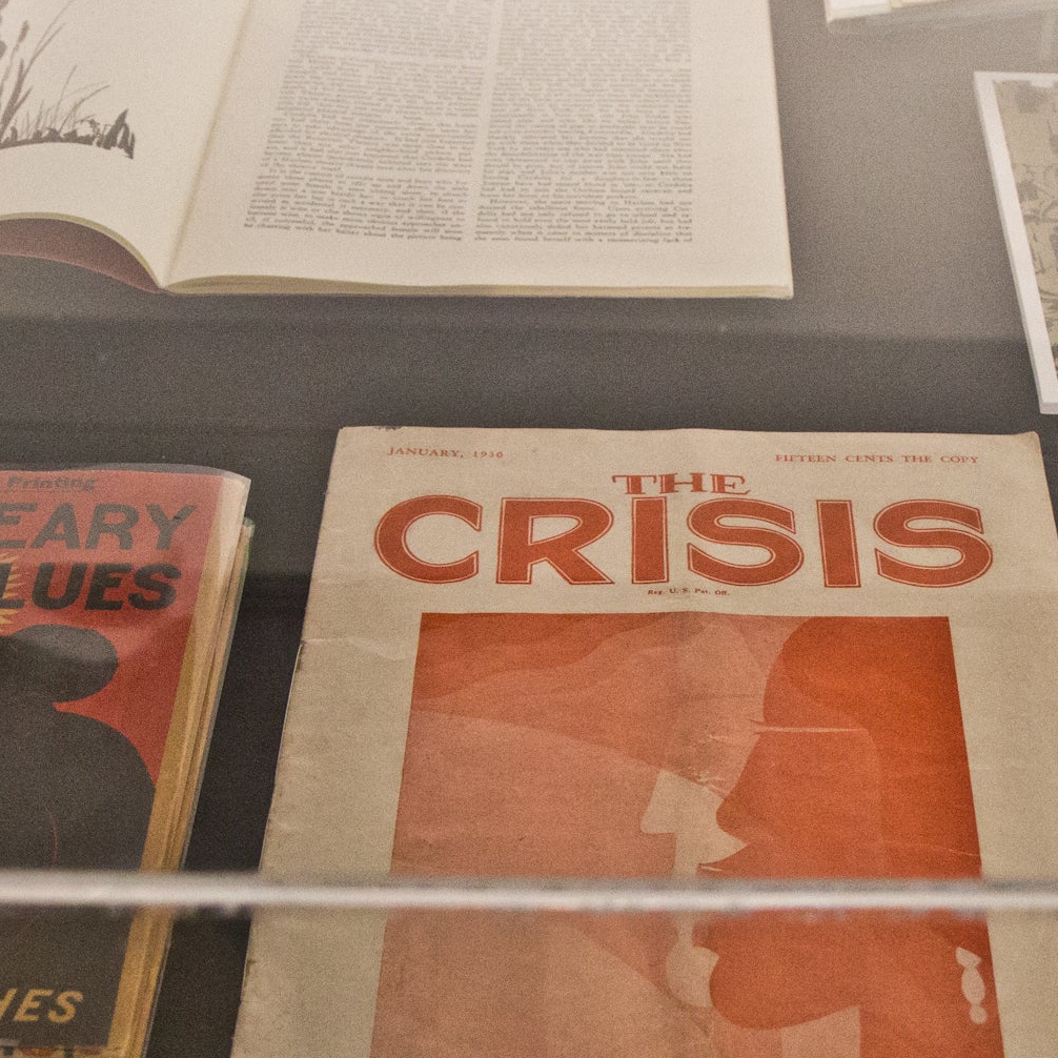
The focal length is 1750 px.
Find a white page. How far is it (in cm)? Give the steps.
Location: (501, 113)
Opposite edges: (222, 123), (774, 102)
Size in the image = √((774 - 222)² + (123 - 102)²) = 552 px
Actual size ≈ 19.5 cm
Depth = focal length × actual size / size in the image = 1750 × 19.5 / 552 = 61.8 cm
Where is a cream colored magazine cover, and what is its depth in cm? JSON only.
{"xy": [690, 1028], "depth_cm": 40.9}
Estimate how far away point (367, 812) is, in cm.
44.1
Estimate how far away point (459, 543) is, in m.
0.500
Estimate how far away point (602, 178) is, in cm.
59.9
